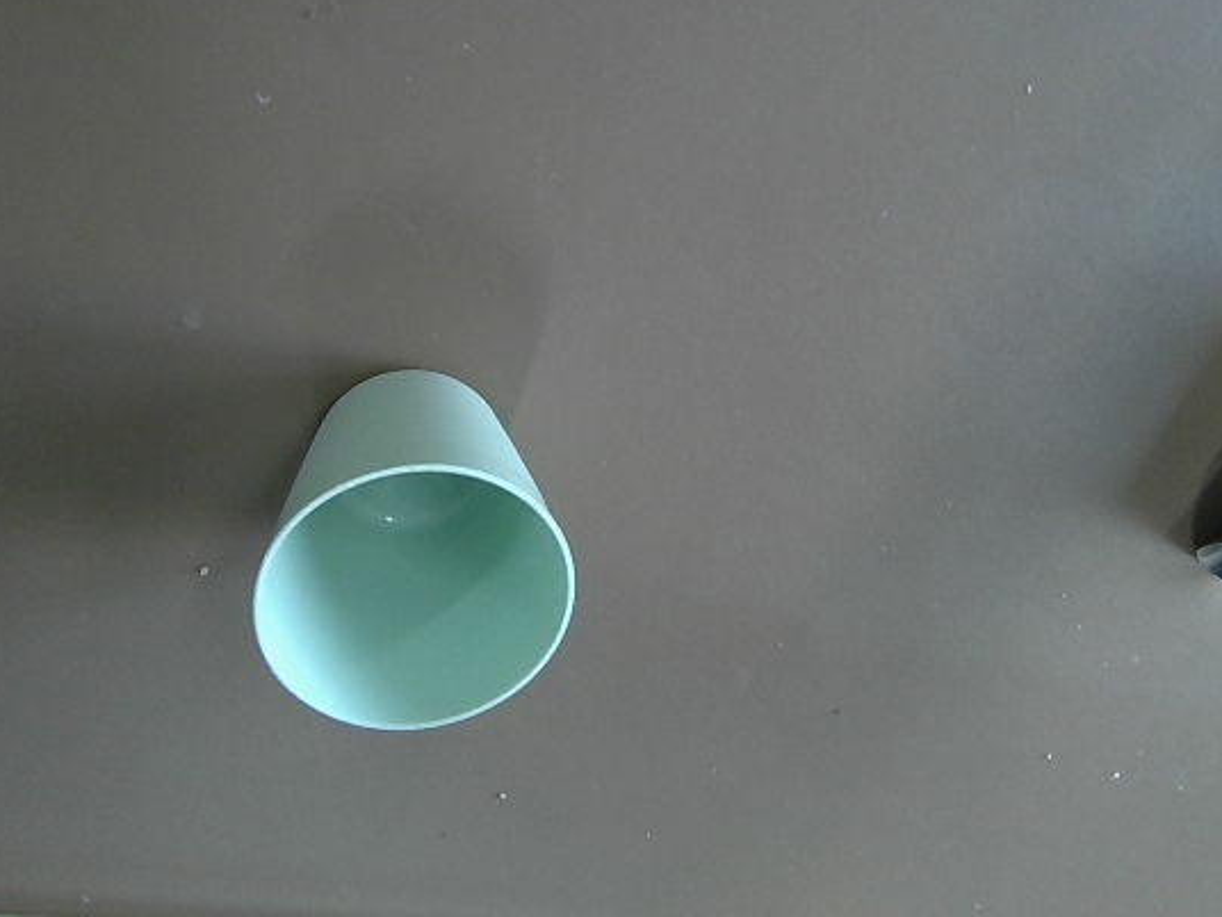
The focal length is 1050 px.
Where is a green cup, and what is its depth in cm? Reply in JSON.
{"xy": [416, 580], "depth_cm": 31.6}
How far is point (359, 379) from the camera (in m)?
0.318
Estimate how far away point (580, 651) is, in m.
0.373
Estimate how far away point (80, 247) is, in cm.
28.7
